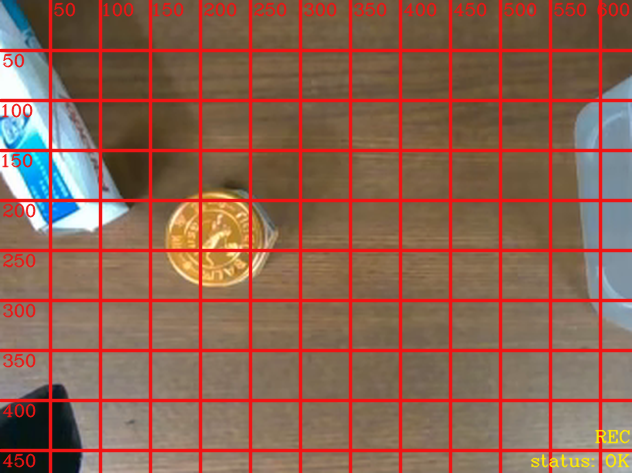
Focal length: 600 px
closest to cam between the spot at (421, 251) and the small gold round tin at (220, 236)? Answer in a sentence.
I'd say the small gold round tin at (220, 236).

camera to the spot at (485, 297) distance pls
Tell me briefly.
0.292 m.

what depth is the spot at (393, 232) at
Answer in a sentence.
I'd say 0.293 m.

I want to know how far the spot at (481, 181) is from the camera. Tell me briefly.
Somewhere near 0.291 m.

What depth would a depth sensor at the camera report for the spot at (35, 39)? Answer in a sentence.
Its depth is about 0.281 m.

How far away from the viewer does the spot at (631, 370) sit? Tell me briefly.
Close to 0.289 m.

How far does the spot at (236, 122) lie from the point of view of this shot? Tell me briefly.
0.297 m from the camera.

